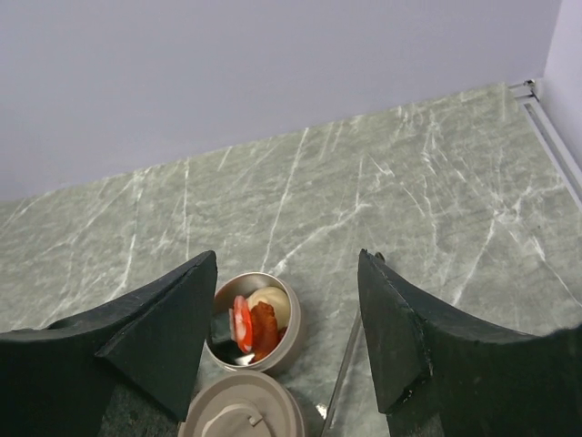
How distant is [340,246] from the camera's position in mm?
480

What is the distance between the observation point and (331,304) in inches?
17.19

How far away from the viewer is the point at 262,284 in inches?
17.29

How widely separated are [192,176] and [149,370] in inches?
23.86

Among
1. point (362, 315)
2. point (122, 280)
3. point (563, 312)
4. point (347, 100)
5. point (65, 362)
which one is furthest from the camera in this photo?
point (347, 100)

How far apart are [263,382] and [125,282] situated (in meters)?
0.325

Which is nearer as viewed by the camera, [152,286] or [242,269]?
[152,286]

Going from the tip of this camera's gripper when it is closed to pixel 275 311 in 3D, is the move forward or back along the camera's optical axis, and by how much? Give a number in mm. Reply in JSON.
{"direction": "forward", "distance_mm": 256}

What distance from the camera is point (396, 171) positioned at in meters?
0.523

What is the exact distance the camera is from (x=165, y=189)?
65.9 cm

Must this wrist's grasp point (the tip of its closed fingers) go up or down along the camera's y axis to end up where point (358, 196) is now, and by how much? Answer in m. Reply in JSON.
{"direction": "up", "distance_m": 0.048}

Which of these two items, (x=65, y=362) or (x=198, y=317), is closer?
(x=65, y=362)

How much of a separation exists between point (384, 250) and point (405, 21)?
0.323 m

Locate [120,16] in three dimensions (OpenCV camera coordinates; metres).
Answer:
(-0.251, -0.282, 0.500)

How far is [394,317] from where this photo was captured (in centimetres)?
9.1

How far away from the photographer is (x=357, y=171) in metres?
0.546

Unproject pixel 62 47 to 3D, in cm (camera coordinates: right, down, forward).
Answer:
(-35.8, -25.6, 53.7)

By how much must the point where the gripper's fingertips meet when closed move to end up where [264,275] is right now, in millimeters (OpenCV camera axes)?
(-34, 51, 276)

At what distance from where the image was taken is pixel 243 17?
49.9 centimetres

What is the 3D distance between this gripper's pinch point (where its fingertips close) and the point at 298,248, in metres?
0.349

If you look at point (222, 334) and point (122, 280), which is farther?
point (122, 280)

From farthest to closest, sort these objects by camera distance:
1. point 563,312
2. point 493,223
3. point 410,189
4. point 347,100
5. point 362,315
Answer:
point 347,100 → point 410,189 → point 493,223 → point 563,312 → point 362,315

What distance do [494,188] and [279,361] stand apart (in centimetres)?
34.3

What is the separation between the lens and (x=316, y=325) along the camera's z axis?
42.7 cm

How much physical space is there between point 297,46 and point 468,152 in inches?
11.52

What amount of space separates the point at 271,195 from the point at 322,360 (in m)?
0.268

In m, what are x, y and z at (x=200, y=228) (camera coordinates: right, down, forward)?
(-0.157, 0.020, 0.576)
